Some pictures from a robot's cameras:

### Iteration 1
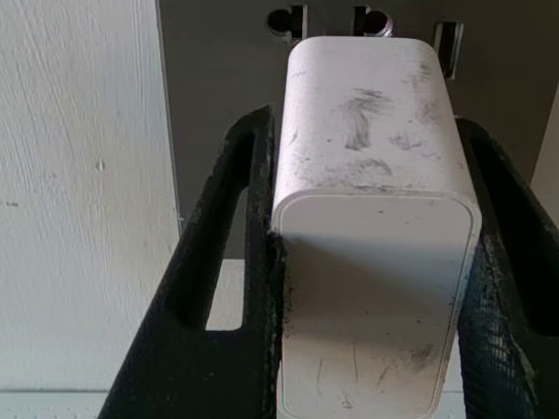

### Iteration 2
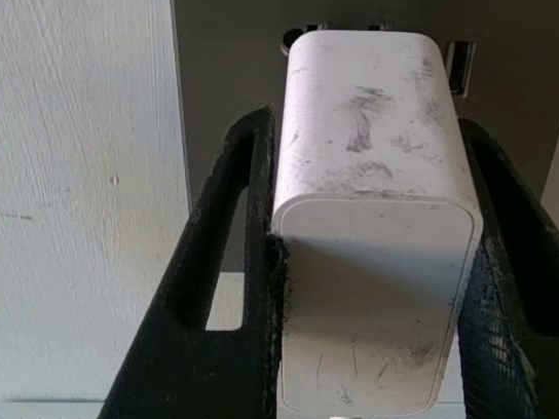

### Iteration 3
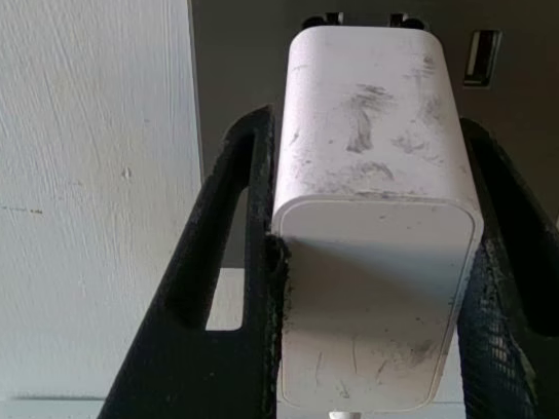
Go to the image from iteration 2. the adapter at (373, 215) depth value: 94 millimeters
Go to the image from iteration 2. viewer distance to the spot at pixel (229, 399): 74 millimeters
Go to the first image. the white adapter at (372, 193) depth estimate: 92 millimeters
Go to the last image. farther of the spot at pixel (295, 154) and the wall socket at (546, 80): The wall socket at (546, 80)
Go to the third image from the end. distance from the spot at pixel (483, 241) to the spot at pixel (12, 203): 130 millimeters
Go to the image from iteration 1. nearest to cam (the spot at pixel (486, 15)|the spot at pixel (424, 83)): The spot at pixel (424, 83)
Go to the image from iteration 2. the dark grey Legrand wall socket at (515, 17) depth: 135 millimeters
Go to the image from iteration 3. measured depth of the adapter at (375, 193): 93 millimeters
